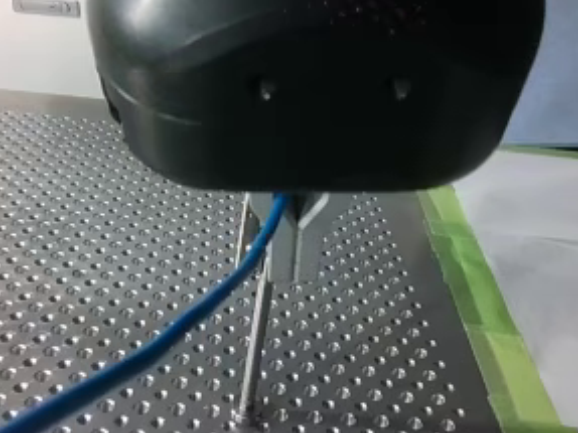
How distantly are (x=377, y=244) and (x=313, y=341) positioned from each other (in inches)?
5.65

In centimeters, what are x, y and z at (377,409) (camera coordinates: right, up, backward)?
(5.3, -11.6, -36.9)

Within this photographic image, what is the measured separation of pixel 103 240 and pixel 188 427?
19.2cm

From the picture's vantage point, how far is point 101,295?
424 mm

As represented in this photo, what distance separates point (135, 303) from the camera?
416mm

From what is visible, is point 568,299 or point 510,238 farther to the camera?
point 510,238

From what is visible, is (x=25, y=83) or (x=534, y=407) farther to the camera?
(x=25, y=83)

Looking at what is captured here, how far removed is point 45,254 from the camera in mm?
449

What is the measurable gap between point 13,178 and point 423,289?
36.7cm

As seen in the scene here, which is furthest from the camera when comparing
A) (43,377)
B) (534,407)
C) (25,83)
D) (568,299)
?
(25,83)

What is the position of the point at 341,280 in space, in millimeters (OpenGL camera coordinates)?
(40, -50, -476)

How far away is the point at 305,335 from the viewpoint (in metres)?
0.416

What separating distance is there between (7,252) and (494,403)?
354 mm

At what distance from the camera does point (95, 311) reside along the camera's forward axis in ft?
1.338

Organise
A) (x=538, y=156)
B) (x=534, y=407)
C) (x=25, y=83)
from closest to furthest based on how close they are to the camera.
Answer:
(x=534, y=407)
(x=538, y=156)
(x=25, y=83)

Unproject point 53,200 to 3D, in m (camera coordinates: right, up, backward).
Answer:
(-0.203, 0.014, -0.517)

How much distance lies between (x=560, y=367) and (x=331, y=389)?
0.557ft

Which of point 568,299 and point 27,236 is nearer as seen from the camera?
point 27,236

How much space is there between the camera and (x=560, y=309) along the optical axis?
0.498 metres

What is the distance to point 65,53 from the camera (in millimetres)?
1126

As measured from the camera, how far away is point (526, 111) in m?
0.843

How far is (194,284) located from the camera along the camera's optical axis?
1.456 ft

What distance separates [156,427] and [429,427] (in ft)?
0.523
